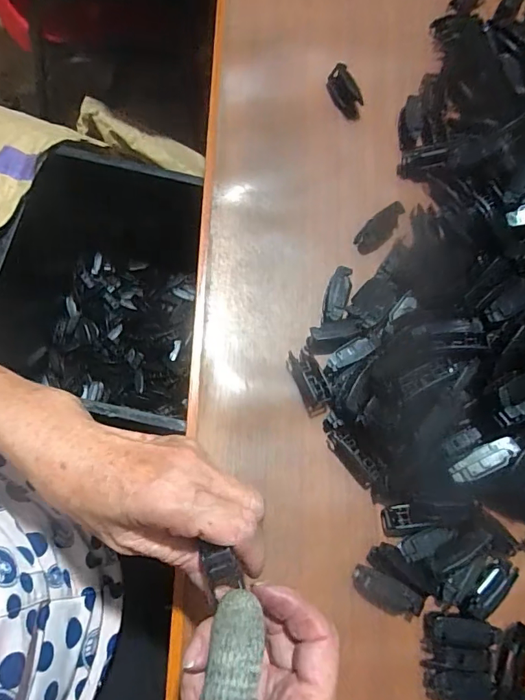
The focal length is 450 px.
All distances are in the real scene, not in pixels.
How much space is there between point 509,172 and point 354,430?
0.874 ft

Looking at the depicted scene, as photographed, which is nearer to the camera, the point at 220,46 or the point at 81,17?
the point at 220,46

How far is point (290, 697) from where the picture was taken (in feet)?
0.619

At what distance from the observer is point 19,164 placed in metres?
0.722

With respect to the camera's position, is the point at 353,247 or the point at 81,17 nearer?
the point at 353,247

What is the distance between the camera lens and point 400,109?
0.470 m

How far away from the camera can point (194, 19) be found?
0.800 m

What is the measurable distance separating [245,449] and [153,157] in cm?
71.8

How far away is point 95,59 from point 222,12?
1.496ft

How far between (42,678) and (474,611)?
0.311 metres

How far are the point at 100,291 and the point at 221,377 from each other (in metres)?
0.689

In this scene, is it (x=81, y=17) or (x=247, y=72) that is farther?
(x=81, y=17)

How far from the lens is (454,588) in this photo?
1.043ft

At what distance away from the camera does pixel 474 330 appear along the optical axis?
1.103 feet

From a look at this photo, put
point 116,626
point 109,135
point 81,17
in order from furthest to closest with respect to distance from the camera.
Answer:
point 109,135 → point 81,17 → point 116,626

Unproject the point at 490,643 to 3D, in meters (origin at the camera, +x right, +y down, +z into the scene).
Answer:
(0.160, 0.208, 0.310)

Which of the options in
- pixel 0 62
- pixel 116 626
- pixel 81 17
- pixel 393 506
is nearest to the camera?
pixel 393 506

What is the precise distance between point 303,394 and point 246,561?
0.159 meters

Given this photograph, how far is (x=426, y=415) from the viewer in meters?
0.329

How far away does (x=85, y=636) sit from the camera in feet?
1.102

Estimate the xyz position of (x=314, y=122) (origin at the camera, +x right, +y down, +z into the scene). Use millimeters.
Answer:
(49, -218, 456)

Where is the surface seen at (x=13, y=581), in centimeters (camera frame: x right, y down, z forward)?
(-16.5, 15.3, 27.4)

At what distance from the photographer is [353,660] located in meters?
0.303
